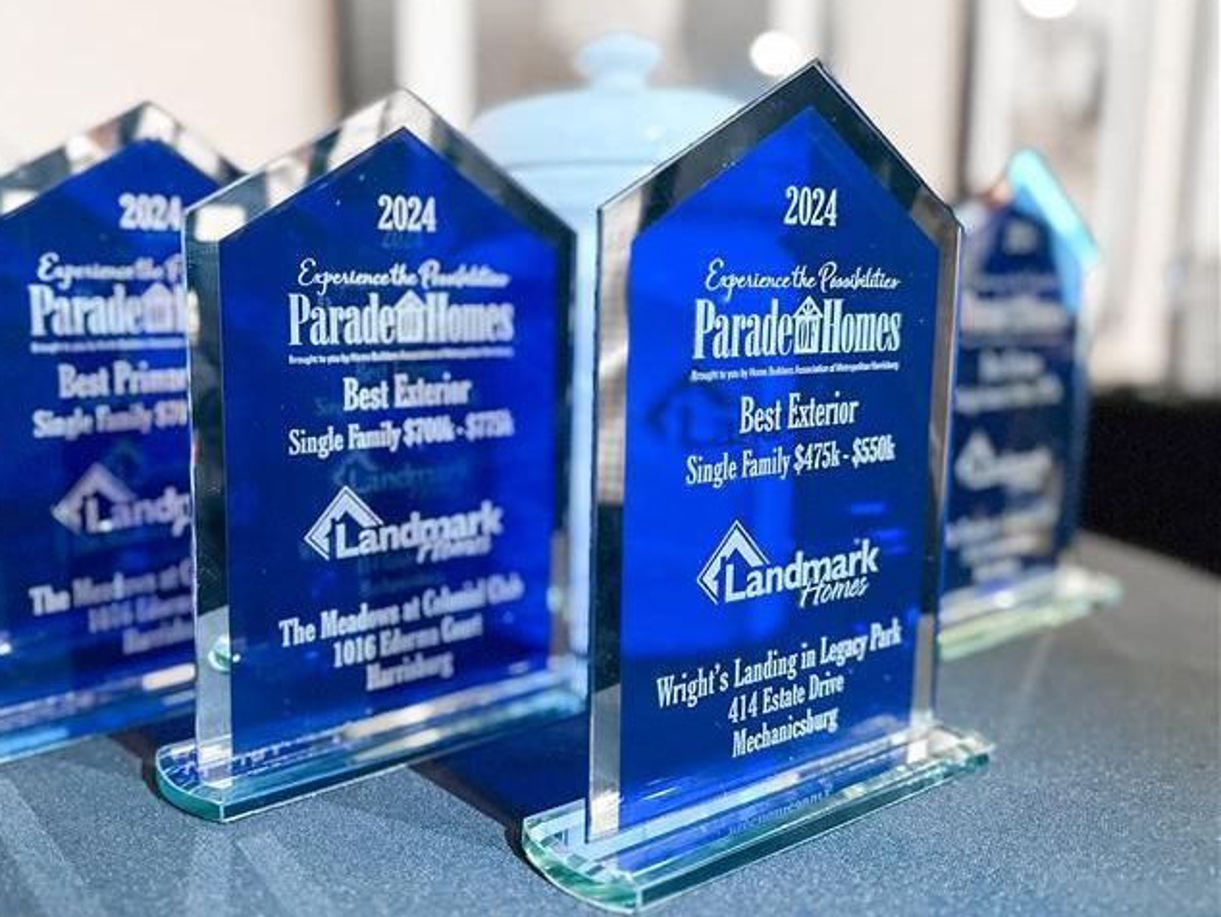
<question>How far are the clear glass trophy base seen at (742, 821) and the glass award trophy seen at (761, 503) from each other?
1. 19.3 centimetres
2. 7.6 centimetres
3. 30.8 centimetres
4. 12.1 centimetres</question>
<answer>2</answer>
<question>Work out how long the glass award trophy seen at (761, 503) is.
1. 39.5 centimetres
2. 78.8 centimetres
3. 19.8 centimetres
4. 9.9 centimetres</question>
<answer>3</answer>
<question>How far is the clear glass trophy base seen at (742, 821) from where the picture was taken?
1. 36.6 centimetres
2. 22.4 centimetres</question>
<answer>1</answer>
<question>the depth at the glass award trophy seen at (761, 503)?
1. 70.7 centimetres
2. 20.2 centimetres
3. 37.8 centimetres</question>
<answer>3</answer>
